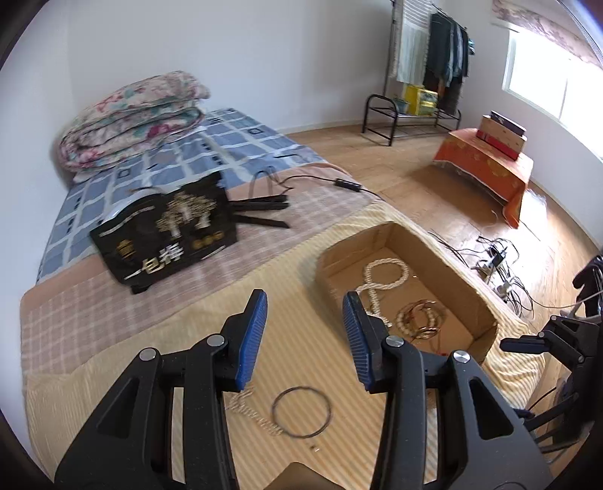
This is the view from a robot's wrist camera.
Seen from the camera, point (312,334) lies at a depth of 29.7 cm.
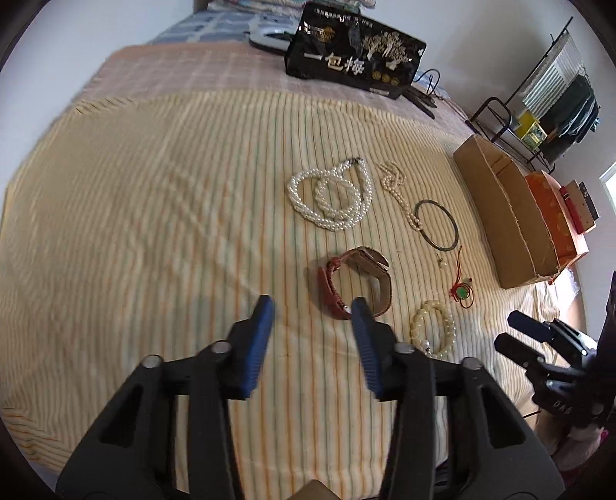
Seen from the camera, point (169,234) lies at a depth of 16.9 cm.
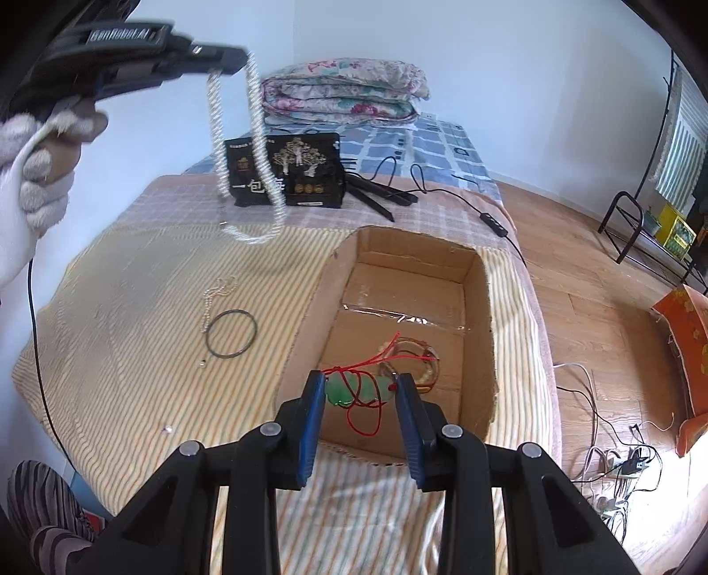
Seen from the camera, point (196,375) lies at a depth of 27.0 cm.
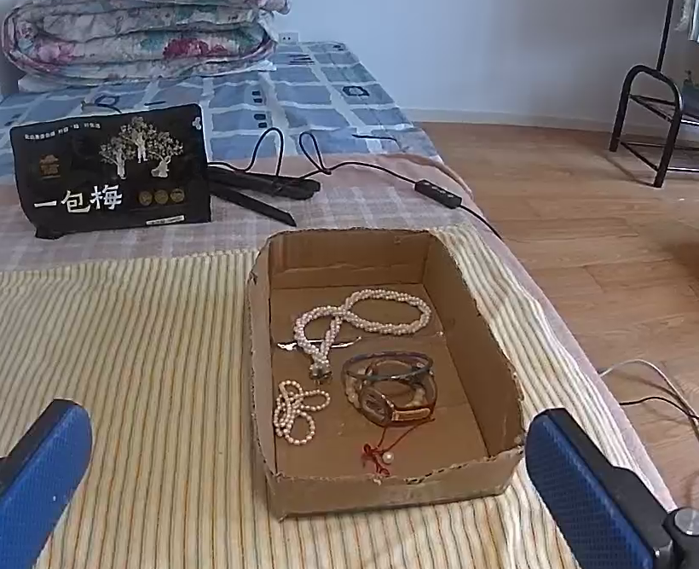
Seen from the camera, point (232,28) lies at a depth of 118.1 cm.
